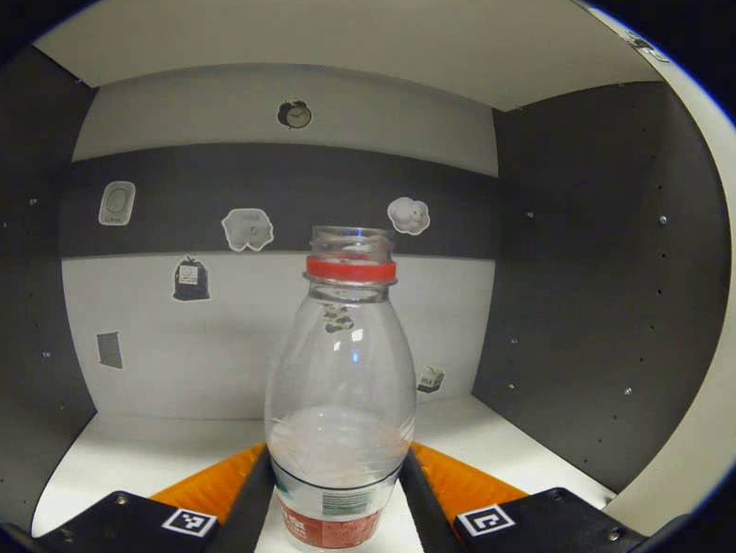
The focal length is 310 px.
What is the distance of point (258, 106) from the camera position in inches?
9.04

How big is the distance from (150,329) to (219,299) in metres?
0.082

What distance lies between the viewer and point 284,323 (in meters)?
0.274

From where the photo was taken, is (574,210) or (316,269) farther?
(574,210)

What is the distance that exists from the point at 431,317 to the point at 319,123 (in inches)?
10.24

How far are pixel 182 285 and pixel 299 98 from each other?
23.3 cm

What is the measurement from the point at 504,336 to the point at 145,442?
16.63 inches

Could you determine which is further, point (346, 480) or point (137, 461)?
point (137, 461)

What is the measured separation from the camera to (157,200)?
21.5cm

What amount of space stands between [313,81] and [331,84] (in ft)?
0.060

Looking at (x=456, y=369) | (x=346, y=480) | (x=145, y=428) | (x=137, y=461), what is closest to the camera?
(x=346, y=480)

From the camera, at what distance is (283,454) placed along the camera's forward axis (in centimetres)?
9.2

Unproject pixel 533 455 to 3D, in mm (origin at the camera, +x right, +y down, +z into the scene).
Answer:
(179, 201, 222)

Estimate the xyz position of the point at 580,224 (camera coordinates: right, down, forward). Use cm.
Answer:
(20.2, -5.9, 22.8)

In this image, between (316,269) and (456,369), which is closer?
(316,269)

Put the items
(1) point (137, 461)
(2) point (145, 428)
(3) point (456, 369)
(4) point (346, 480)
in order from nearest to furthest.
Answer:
(4) point (346, 480) < (1) point (137, 461) < (2) point (145, 428) < (3) point (456, 369)

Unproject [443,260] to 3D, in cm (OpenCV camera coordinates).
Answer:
(8.3, -2.0, 32.0)

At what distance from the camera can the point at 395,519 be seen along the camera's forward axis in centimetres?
15.6

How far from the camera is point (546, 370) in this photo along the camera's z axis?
0.260 m

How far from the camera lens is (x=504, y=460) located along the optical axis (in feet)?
0.733

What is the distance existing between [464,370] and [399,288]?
166 mm

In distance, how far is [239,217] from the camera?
0.245m

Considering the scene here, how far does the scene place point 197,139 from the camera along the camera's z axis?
0.719 ft
